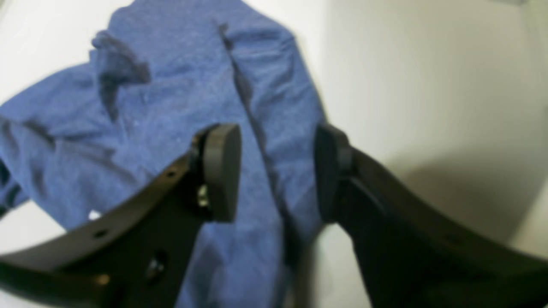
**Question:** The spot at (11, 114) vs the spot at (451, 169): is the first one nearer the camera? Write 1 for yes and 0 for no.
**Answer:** 0

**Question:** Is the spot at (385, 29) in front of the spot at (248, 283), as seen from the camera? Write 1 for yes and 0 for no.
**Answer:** 0

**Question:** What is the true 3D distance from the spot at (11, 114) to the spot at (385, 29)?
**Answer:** 0.458 m

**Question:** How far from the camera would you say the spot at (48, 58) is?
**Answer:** 0.323 m

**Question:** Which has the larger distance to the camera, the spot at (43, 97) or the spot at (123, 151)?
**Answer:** the spot at (43, 97)

